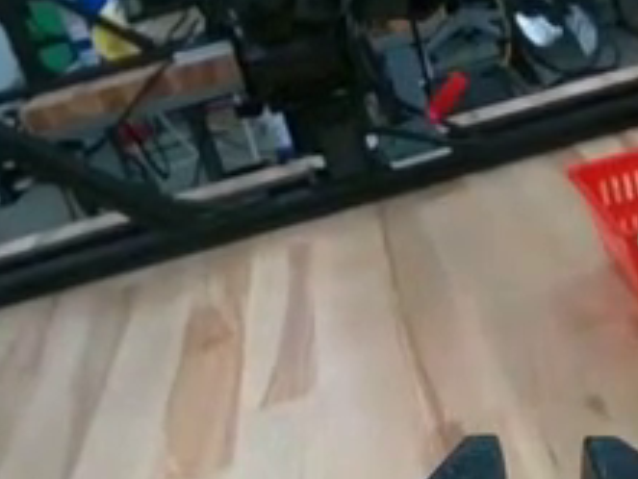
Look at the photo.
> Looking at this photo, what's the depth of the spot at (373, 255)? [millimeters] Tell me briefly.
About 658 mm.
> Does the spot at (353, 284) appear deeper in the image than the spot at (365, 370)?
yes
> Say the depth of the spot at (226, 12). [millimeters] Tell me briefly.
Around 578 mm.
> Find the distance between the spot at (365, 370) and the spot at (463, 327). [millimeters] Tell me briefly.
Straight line: 60 mm.
> Out of the spot at (492, 333) and the spot at (261, 12), which one is the farther away? Tell me briefly.
The spot at (261, 12), by depth.
